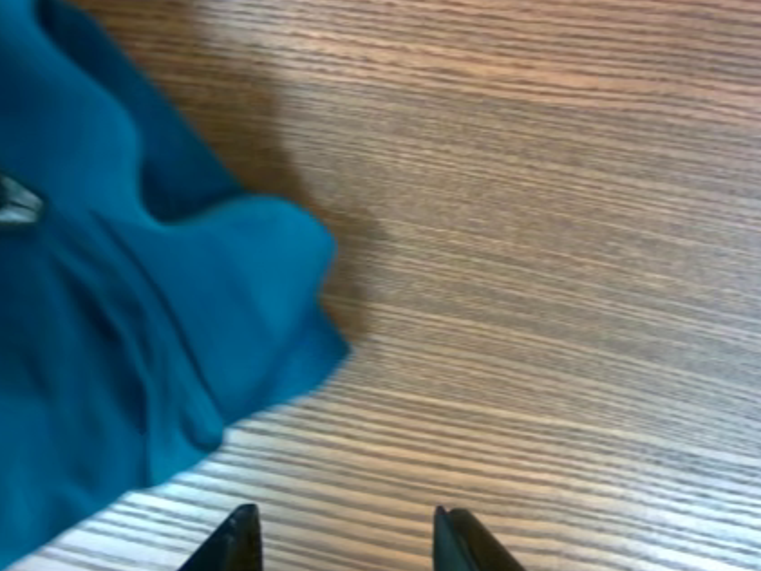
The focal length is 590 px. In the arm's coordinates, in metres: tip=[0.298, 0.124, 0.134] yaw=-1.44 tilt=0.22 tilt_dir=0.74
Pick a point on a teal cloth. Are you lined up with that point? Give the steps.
Teal cloth: pixel (31, 365)
Where the gripper would land: (410, 317)
Error right in the picture ≈ -0.153 m
Error up in the picture ≈ -0.020 m
Picture right, in the arm's axes = (cos(yaw), sin(yaw)) = (cos(-1.44), sin(-1.44)) = (0.130, -0.991)
Picture up, in the arm's axes = (-sin(yaw), cos(yaw)) = (0.991, 0.130)
Move = error right × picture right + error up × picture up = -0.153 × (0.130, -0.991) + (-0.020) × (0.991, 0.130) = (-0.040, 0.149) m
Goal = tip + move = (0.298, 0.124) + (-0.040, 0.149) = (0.258, 0.273) m
Length of the move = √((-0.040)² + 0.149²) = 0.154 m
Lined up (within 0.02 m)? 0.154 ≥ 0.02, so no
